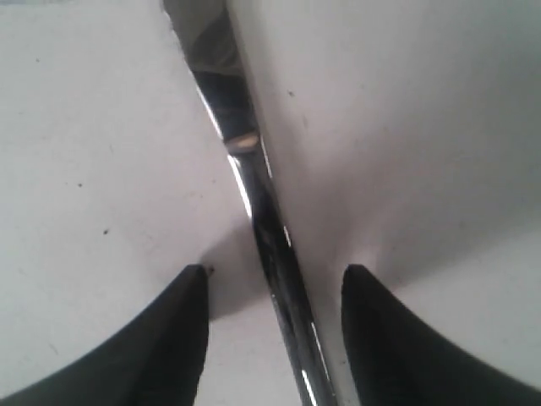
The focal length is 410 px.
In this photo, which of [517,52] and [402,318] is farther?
[517,52]

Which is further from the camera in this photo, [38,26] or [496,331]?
[496,331]

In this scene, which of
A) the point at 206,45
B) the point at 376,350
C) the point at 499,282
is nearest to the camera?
the point at 376,350

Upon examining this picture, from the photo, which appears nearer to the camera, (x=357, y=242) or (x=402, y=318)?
(x=402, y=318)

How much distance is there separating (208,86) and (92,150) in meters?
0.03

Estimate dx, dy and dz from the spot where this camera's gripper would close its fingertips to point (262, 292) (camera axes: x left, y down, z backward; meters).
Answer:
(0.004, 0.000, -0.002)

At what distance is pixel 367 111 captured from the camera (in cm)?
11.4

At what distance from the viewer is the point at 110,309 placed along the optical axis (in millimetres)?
116

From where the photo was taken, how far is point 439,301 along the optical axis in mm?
129

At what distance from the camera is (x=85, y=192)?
0.11m

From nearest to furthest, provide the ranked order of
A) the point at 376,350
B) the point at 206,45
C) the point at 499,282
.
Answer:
the point at 376,350, the point at 206,45, the point at 499,282

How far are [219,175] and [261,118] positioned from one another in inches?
0.75

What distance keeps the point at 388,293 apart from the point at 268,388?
5.6 centimetres

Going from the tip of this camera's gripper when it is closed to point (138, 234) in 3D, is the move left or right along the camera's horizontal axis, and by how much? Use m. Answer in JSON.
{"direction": "left", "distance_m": 0.037}

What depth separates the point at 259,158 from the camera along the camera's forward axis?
0.371 ft

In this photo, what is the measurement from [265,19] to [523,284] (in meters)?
0.11

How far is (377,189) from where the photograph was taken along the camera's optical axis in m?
0.12

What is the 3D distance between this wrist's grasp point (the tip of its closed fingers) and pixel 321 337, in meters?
0.02

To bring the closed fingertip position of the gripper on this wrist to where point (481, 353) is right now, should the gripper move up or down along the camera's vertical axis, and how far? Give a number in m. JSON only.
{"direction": "down", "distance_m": 0.023}

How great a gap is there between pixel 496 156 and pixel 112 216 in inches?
4.30

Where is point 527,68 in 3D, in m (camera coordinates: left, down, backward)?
(-0.072, -0.032, -0.117)

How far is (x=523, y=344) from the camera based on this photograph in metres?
0.14

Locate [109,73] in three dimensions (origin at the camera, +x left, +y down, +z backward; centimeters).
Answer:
(4.0, -2.8, -10.4)

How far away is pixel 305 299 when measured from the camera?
4.78 inches

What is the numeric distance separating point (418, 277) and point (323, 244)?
0.105 ft

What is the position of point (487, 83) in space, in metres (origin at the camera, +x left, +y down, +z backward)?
(-0.060, -0.028, -0.117)

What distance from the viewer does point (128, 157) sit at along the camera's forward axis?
10.9cm
